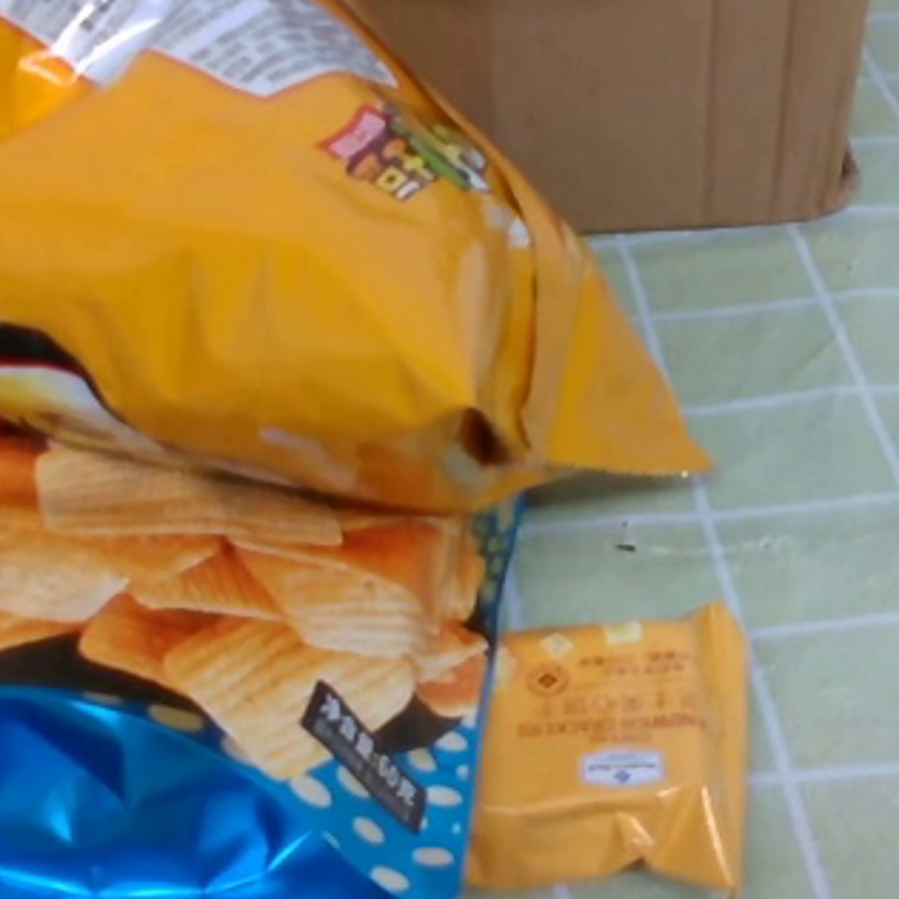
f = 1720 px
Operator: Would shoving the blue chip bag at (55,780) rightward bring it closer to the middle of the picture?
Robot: yes
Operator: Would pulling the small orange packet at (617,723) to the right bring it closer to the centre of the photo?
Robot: no
